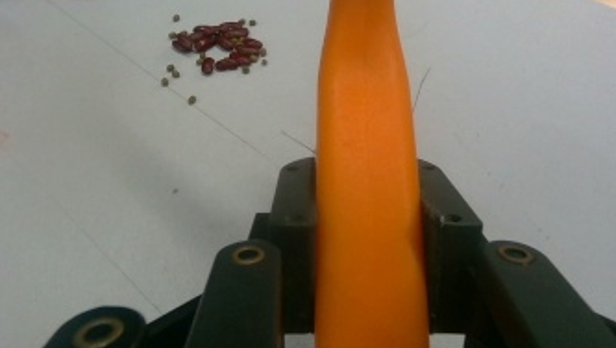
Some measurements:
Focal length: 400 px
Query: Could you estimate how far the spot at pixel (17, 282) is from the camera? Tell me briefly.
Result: The spot at pixel (17, 282) is at a depth of 186 mm.
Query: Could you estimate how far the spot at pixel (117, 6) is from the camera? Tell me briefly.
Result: The spot at pixel (117, 6) is at a depth of 308 mm.
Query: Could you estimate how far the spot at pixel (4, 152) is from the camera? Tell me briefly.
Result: The spot at pixel (4, 152) is at a depth of 227 mm.
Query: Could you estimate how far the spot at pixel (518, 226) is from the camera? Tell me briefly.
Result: The spot at pixel (518, 226) is at a depth of 205 mm.
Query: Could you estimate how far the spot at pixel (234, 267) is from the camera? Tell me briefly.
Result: The spot at pixel (234, 267) is at a depth of 69 mm.
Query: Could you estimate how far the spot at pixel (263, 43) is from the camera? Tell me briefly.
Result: The spot at pixel (263, 43) is at a depth of 286 mm.
